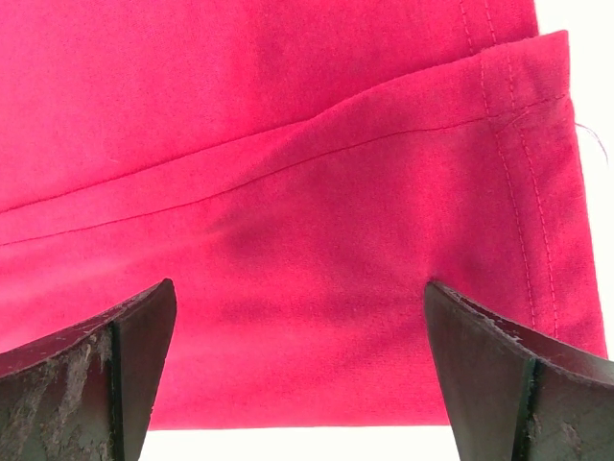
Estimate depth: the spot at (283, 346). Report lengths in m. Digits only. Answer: 0.171
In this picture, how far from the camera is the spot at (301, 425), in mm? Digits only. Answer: 182
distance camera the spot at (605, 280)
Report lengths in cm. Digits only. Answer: 13.4
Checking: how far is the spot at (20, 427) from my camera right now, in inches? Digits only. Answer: 2.7
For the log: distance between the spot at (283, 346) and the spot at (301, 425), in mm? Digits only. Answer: 41
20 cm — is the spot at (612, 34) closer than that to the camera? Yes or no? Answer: Yes.
